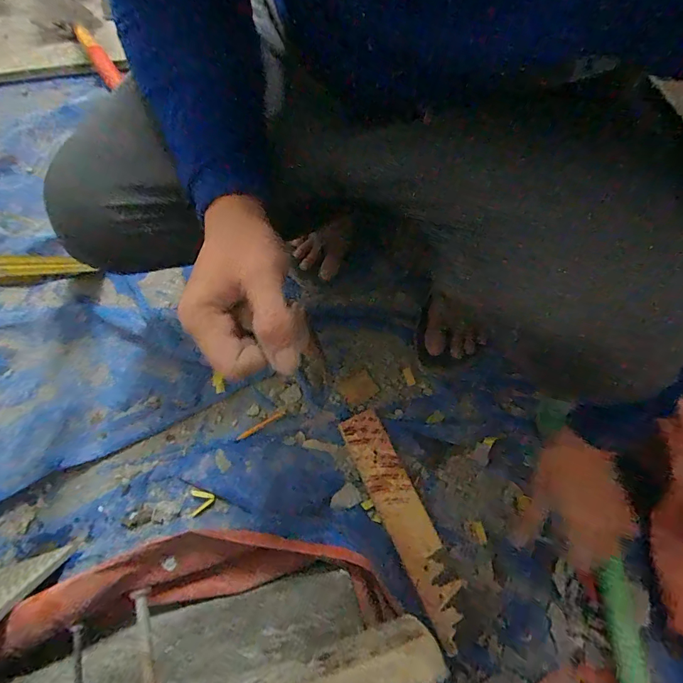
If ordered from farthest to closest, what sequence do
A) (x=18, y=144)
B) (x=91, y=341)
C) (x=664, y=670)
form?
(x=18, y=144) > (x=91, y=341) > (x=664, y=670)

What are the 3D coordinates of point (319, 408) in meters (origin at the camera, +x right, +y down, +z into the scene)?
(-0.032, 0.096, 0.568)

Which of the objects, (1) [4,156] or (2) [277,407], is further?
(1) [4,156]

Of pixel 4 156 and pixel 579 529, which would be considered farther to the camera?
pixel 4 156

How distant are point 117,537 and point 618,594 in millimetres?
610

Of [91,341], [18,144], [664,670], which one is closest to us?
[664,670]

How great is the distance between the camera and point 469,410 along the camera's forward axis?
0.568m

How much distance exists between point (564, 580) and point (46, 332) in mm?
799

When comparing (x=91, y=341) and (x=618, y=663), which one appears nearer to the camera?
(x=618, y=663)

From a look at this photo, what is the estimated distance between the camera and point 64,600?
0.384 m

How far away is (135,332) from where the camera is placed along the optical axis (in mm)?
606

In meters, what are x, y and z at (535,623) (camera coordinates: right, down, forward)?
(0.235, 0.340, 0.476)

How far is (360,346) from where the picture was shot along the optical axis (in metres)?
0.603

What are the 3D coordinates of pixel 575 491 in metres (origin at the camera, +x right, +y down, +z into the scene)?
(0.301, 0.194, 0.507)

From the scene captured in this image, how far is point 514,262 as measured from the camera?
1.909 ft

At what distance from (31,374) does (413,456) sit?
0.569 metres

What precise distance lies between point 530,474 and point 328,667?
17.74 inches

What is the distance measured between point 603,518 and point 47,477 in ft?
2.361

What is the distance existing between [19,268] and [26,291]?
0.896ft

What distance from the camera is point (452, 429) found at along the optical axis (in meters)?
0.562

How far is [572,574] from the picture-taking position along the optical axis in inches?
19.18

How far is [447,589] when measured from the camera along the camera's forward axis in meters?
0.471

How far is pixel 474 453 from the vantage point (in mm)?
547
